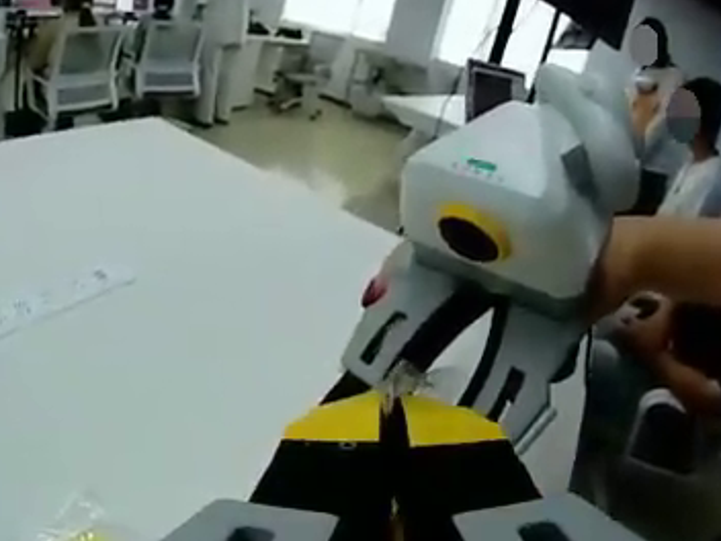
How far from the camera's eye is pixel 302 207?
81.2cm

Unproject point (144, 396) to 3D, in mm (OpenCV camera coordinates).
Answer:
(-212, 132, 381)

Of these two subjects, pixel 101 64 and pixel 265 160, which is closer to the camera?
pixel 101 64

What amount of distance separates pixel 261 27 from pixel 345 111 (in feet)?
4.795

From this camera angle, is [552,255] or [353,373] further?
[353,373]

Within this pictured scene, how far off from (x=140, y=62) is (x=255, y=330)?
2777 millimetres

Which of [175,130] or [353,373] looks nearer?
[353,373]

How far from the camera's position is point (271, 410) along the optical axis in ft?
1.359

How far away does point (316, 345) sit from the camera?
514mm

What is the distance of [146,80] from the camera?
8.346ft

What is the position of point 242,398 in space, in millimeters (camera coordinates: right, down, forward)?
(-119, 132, 418)

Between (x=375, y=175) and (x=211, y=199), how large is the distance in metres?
2.728

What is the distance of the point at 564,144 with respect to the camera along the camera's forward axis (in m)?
0.123

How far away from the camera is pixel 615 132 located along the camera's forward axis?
0.115m

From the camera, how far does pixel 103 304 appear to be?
46.2cm

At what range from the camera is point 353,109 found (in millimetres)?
4794

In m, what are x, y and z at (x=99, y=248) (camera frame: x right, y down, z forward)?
(-0.374, -0.015, 0.542)

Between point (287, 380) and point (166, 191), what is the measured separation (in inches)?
18.35

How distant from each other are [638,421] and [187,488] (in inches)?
35.18

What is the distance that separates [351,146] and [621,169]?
3957 mm

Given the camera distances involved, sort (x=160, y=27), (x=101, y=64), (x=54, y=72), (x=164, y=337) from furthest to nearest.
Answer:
(x=160, y=27)
(x=101, y=64)
(x=54, y=72)
(x=164, y=337)

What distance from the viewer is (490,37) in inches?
159.98

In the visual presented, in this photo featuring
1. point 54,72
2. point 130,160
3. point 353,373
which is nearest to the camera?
point 353,373
